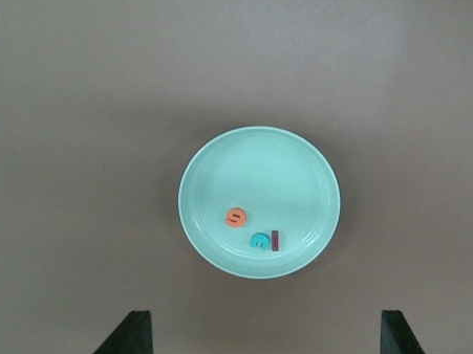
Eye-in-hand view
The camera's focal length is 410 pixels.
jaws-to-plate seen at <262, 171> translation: left 1.1 inches, up 1.1 inches and forward 13.8 inches
